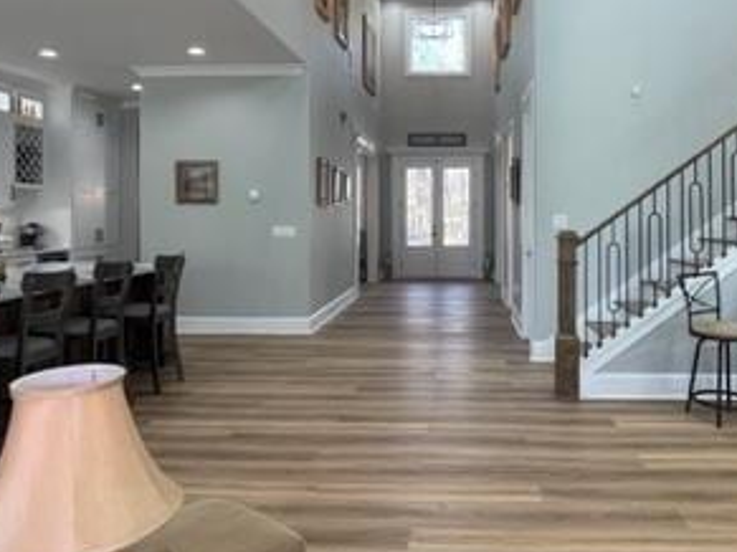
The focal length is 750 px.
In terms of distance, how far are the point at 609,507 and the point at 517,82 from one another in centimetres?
564

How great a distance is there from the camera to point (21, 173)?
9654 millimetres

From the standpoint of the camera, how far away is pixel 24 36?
275 inches

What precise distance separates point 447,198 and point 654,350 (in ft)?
28.8

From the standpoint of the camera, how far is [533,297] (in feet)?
22.9

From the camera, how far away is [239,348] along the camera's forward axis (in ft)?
25.2

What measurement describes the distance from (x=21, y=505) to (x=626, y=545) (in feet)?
8.78

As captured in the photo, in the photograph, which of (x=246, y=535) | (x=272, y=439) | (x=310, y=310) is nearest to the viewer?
(x=246, y=535)

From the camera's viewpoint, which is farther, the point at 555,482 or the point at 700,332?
the point at 700,332

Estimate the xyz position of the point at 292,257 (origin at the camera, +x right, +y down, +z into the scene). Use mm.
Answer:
(-790, -237, 8358)

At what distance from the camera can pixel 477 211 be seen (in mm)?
13953

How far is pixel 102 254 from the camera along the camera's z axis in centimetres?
1091

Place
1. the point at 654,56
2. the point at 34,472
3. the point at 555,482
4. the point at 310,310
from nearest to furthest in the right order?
1. the point at 34,472
2. the point at 555,482
3. the point at 654,56
4. the point at 310,310

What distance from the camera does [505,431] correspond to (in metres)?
4.80

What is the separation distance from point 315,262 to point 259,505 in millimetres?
5115

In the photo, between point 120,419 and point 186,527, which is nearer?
point 120,419

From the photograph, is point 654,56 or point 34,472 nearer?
point 34,472

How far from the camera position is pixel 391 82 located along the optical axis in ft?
46.1

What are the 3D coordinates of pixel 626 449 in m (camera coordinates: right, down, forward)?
(1.55, 1.02, 4.39)

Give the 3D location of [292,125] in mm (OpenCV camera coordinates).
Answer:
(-792, -1670, 8195)

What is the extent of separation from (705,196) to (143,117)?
19.4 feet

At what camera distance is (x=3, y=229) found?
32.3ft

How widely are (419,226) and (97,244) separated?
230 inches
